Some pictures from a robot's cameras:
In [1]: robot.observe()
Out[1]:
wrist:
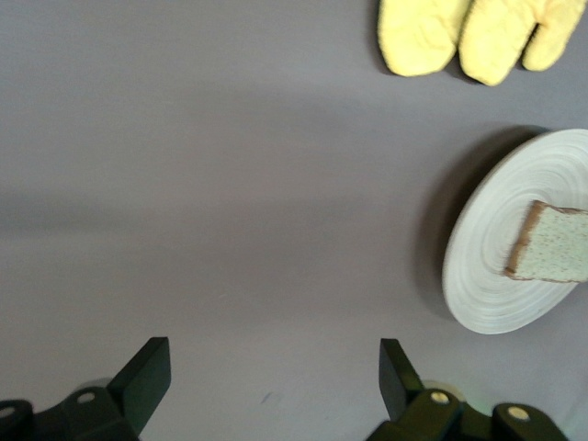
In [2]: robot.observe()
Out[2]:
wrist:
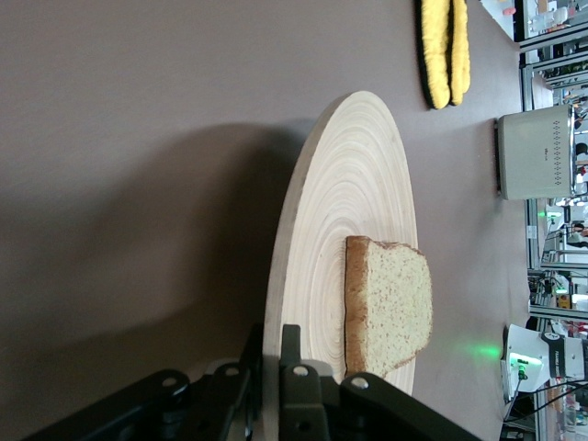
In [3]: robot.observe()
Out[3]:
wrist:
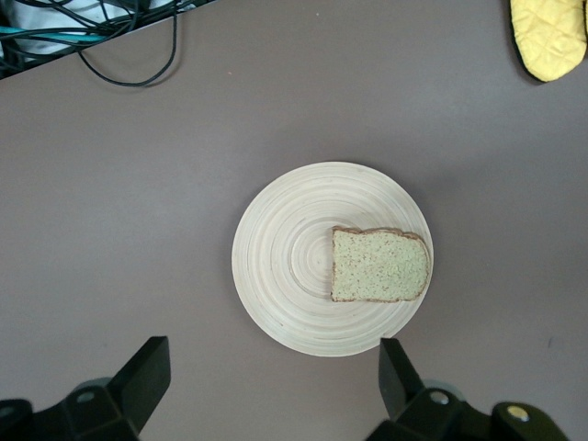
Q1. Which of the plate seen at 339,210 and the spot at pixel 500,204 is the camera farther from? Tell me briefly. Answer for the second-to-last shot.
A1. The spot at pixel 500,204 sits farther back.

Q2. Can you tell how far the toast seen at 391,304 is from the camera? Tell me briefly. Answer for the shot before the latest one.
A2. About 29.0 cm from the camera.

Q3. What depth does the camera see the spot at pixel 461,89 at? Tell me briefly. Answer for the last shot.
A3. Somewhere near 53.9 cm.

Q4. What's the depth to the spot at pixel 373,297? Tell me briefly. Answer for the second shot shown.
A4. Looks like 26.9 cm.

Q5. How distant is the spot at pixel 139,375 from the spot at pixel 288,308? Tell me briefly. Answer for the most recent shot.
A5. Approximately 45.3 cm.

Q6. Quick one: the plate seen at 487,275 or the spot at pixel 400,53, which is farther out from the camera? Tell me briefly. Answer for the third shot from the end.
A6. Farther: the plate seen at 487,275

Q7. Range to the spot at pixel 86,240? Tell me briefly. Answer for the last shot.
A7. 57.1 cm.

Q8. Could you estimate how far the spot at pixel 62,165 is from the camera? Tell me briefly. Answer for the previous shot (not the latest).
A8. The spot at pixel 62,165 sits about 15.5 cm away.

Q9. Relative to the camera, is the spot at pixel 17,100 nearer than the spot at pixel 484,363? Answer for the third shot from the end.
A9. yes

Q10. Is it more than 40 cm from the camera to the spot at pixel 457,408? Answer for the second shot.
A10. yes

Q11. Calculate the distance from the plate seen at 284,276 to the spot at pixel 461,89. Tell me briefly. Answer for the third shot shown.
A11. My estimate is 39.6 cm.

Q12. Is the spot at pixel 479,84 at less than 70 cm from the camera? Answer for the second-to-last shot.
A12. no

